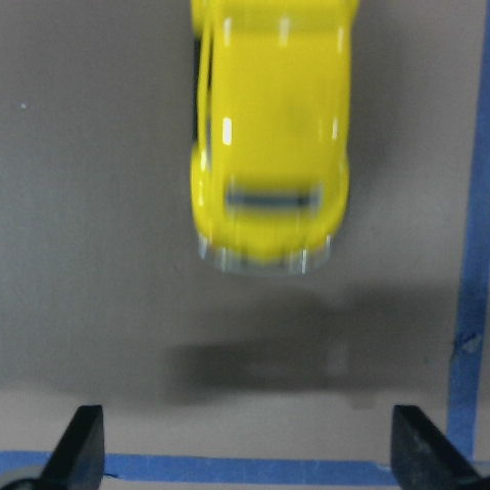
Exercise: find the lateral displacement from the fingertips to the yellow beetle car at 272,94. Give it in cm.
Right 0.4 centimetres
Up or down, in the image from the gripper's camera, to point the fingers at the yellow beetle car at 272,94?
Up
